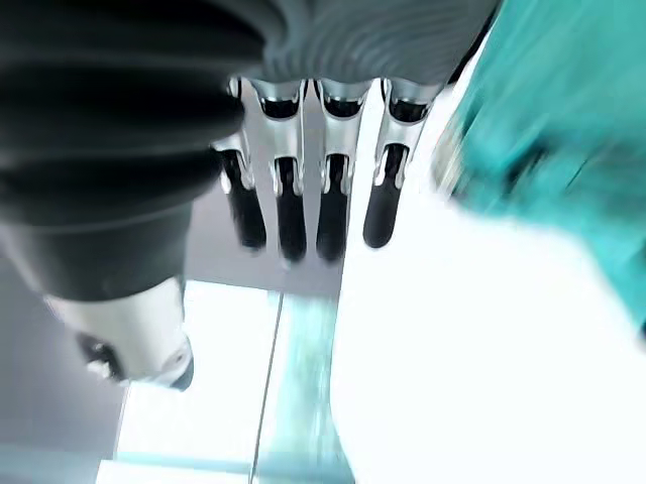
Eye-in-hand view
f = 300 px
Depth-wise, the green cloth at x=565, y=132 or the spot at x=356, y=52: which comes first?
the spot at x=356, y=52
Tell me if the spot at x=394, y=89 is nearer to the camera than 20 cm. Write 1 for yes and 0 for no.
1
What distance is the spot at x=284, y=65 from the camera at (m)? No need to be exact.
0.07 m
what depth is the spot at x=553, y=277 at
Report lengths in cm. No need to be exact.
23 cm
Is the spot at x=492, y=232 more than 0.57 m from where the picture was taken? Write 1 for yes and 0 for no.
0
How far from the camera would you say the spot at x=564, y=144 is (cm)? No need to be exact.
18 cm
